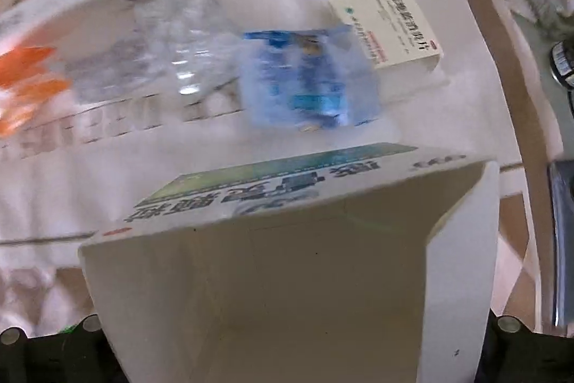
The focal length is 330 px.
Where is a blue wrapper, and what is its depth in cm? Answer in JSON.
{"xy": [309, 80], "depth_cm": 19.0}
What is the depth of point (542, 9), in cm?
23.3
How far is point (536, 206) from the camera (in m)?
0.197
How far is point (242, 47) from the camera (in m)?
0.205
